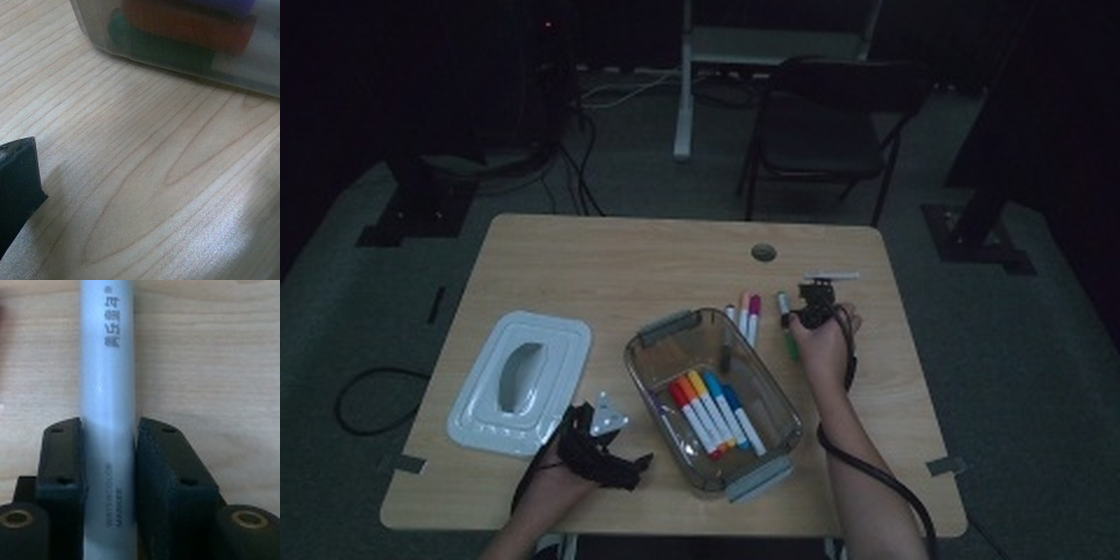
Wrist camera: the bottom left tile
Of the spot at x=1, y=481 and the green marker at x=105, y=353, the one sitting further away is the spot at x=1, y=481.
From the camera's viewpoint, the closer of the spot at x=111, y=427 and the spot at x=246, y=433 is the spot at x=111, y=427.
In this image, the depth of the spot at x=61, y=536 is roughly 7.5 centimeters.
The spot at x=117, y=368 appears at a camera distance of 10.0 centimeters.
